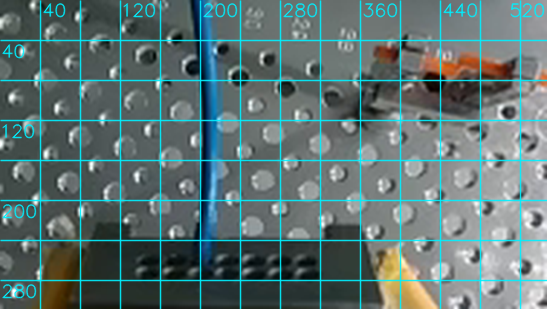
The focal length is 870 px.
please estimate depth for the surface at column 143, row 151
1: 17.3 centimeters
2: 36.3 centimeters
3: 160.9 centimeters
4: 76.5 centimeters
2
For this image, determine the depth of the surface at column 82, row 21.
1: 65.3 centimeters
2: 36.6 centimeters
2
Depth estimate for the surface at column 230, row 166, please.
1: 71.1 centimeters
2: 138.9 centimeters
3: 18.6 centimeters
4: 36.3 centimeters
4
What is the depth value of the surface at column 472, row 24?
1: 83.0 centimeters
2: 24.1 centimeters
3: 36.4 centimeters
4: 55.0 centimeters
3
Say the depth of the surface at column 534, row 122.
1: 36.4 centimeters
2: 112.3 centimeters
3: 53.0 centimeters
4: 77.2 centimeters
1
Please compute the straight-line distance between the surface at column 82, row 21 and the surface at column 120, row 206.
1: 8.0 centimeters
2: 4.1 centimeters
1
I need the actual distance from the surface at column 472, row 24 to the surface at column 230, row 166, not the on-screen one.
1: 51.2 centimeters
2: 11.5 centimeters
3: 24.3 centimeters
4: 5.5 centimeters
2
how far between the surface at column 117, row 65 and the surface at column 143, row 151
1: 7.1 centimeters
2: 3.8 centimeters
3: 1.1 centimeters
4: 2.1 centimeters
2
